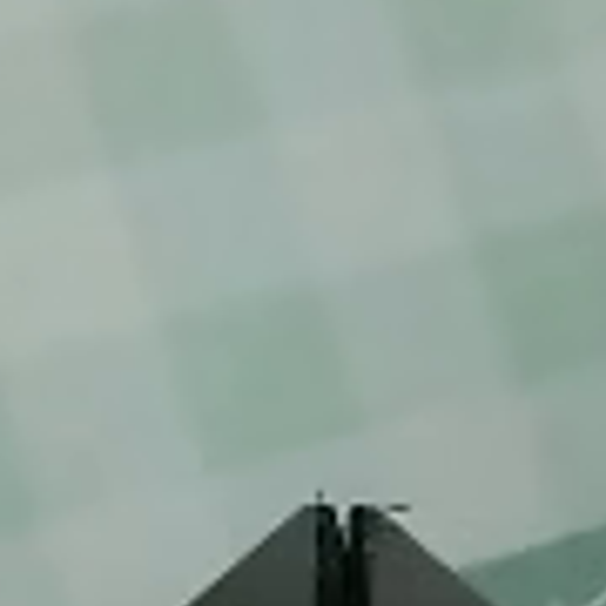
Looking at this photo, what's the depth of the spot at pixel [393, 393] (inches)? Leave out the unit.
15.2
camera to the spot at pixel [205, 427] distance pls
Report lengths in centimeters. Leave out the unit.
37.7
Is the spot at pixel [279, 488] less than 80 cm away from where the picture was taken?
yes
